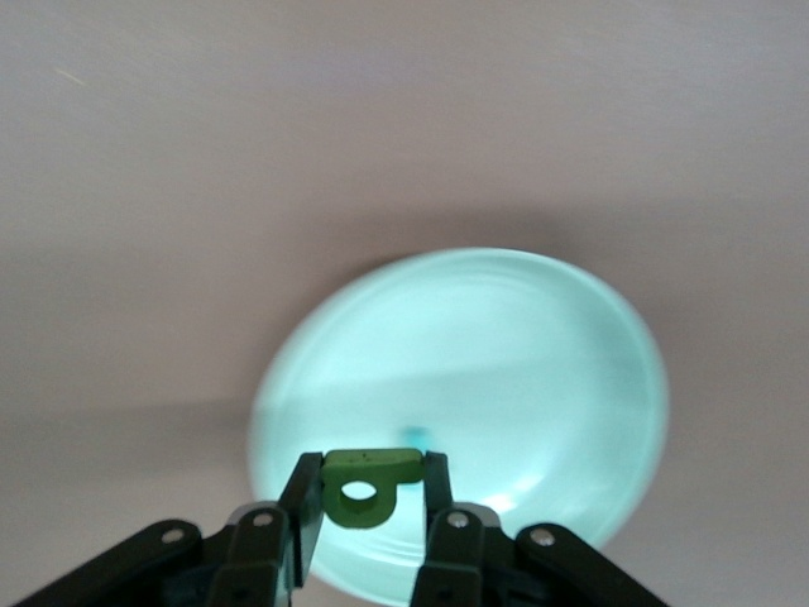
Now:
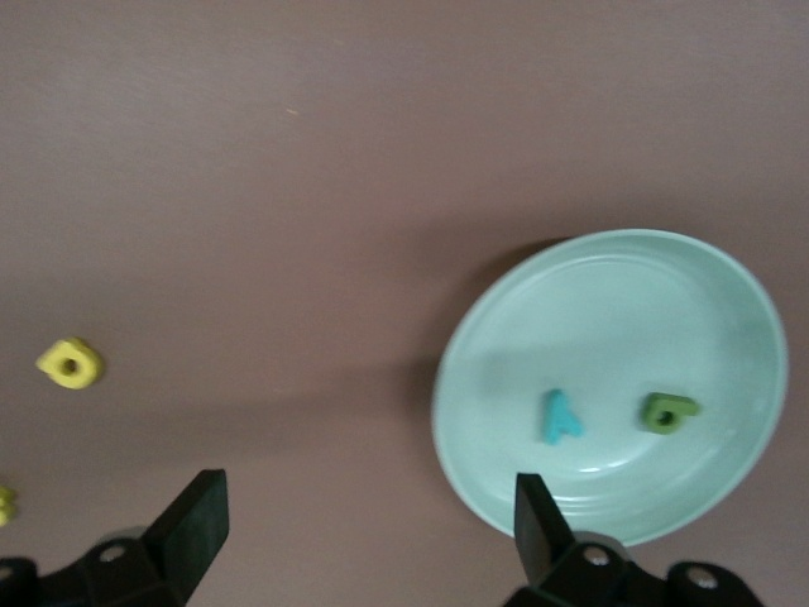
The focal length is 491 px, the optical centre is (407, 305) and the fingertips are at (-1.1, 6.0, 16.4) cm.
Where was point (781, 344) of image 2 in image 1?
[655, 384]
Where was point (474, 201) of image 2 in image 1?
[312, 204]
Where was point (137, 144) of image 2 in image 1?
out of view
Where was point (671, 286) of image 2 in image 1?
[542, 315]
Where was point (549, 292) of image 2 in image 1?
[403, 317]
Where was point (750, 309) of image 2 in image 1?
[623, 344]
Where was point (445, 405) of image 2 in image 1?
[273, 449]
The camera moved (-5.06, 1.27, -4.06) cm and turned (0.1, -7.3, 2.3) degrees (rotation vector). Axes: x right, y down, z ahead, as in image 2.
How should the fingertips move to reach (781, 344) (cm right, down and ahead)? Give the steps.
In image 1: (655, 384)
Lens distortion: small, but the parallax is too slight for a reliable depth
Depth by eye: about 26.4 cm
Right of the camera: about 20.4 cm
Down from the camera: about 2.1 cm
Offset = (right, down, depth) - fingertips = (20.4, 2.1, 26.4) - (-1.1, 6.0, 16.4) = (21.5, -3.9, 10.0) cm
Would the fingertips close on that exact spot? no
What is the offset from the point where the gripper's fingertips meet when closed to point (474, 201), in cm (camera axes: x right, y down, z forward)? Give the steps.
In image 1: (312, 204)
Lens distortion: small
With the camera's turn undone = (312, 204) rotated by (-0.1, 7.3, -2.3) degrees = (372, 209)
Shift in x = 372 - 474 = -102 px
Pixels from centre = 372 - 407 = -35 px
Depth = (focal length * move right - pixels from centre * move ahead) / shift = (491 * (-5.06) - (-35) * (-4.06)) / (-102) = (-2484.46 - 142.1) / (-102) = -2626.56 / (-102) = 25.8 cm
Right of the camera = (x - centre x) * depth / focal length = (474 - 407) * 25.8 / 491 = 3.5 cm
Down from the camera = (y - centre y) * depth / focal length = (201 - 305) * 25.8 / 491 = -5.5 cm
Offset = (right, down, depth) - fingertips = (3.5, -5.5, 25.8) - (-1.1, 6.0, 16.4) = (4.6, -11.5, 9.4) cm
Would the fingertips close on that exact spot? no
